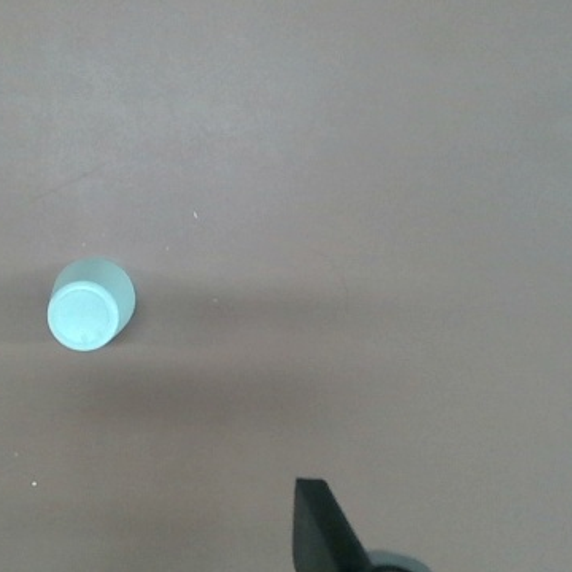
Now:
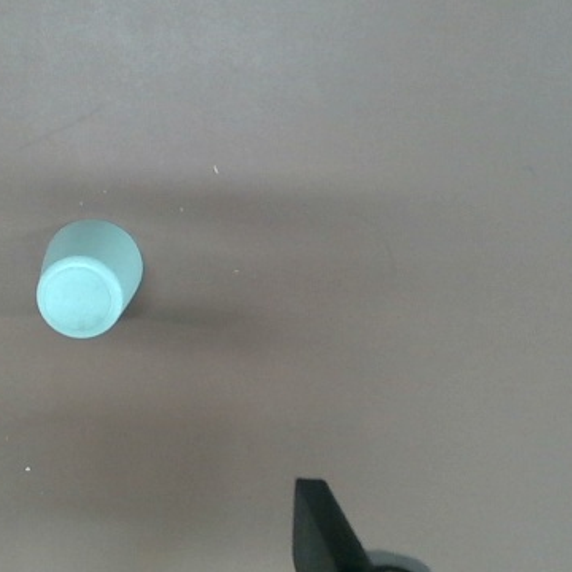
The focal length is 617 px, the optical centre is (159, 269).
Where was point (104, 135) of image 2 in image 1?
[102, 188]
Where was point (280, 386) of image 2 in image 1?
[256, 402]
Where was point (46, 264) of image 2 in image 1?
[56, 288]
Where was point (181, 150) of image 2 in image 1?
[166, 199]
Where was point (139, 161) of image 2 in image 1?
[131, 208]
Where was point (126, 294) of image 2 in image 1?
[122, 315]
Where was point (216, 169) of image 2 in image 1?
[195, 214]
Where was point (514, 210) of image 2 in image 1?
[443, 245]
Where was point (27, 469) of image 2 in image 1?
[34, 483]
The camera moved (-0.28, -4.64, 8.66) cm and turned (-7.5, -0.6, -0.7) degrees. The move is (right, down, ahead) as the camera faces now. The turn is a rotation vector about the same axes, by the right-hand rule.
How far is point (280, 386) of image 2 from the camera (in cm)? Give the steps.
In image 1: (256, 402)
Lens distortion: small
Without the rotation = (256, 402) rotated by (7.5, 0.6, 0.7) degrees = (260, 321)
Shift in y = 321 - 386 = -65 px
Pixels from centre = 321 - 269 = 52 px
Depth = (focal length * move down - pixels from centre * move ahead) / shift = (617 * (-4.64) - 52 * 8.66) / (-65) = (-2862.88 - 450.32) / (-65) = -3313.2 / (-65) = 51.0 cm
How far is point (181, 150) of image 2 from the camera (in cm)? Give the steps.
In image 1: (166, 199)
Lens distortion: small
Without the rotation = (166, 199) rotated by (7.5, 0.6, 0.7) degrees = (174, 116)
Shift in y = 116 - 150 = -34 px
Pixels from centre = 116 - 269 = -153 px
Depth = (focal length * move down - pixels from centre * move ahead) / shift = (617 * (-4.64) - (-153) * 8.66) / (-34) = (-2862.88 - (-1324.98)) / (-34) = -1537.9 / (-34) = 45.2 cm
